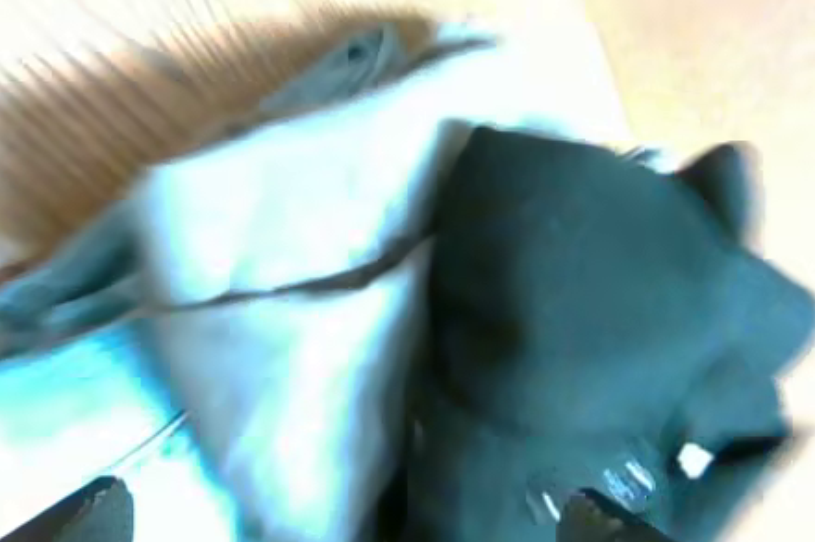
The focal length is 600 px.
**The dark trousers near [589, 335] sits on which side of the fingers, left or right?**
The dark trousers near [589, 335]? right.

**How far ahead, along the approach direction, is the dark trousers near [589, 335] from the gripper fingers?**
Roughly 0.062m.

